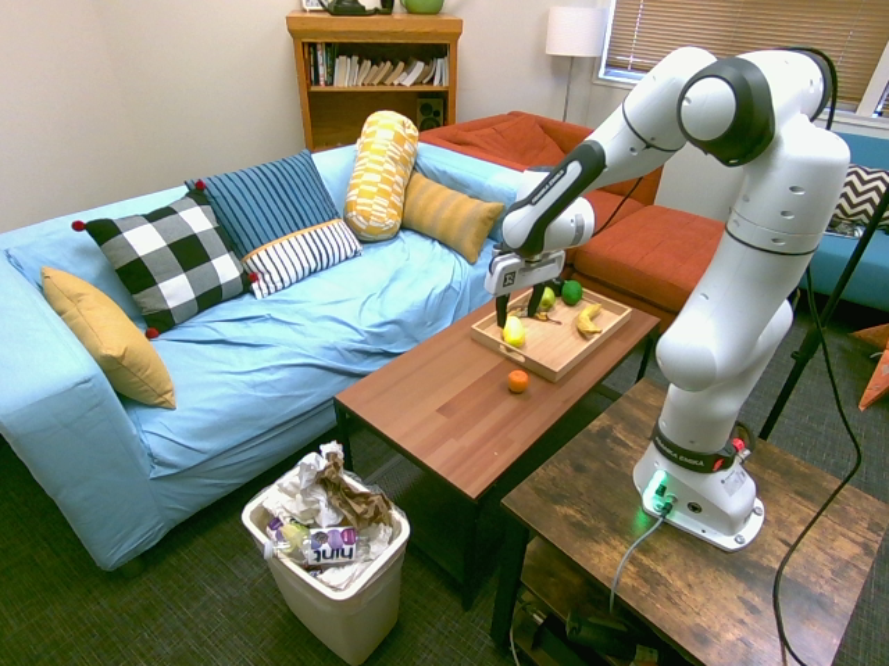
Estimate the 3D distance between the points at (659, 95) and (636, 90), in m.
0.043
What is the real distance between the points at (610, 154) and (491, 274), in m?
0.363
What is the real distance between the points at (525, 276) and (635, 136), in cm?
41.4
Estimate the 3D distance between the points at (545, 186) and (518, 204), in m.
0.069
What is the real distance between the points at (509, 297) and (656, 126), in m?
0.482
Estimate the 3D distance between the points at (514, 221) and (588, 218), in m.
0.143
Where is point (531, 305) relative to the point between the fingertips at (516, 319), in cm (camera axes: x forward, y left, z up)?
0.6, -3.5, 3.2
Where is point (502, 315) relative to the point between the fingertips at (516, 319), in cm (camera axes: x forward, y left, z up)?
-4.8, 3.6, 0.8
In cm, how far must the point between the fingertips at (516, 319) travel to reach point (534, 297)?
6.4
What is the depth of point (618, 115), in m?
0.800
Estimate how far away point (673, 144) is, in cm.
77.7
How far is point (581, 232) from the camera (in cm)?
99.0
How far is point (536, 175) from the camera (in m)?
1.017
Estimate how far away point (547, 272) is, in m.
1.188
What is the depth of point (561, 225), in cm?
96.2
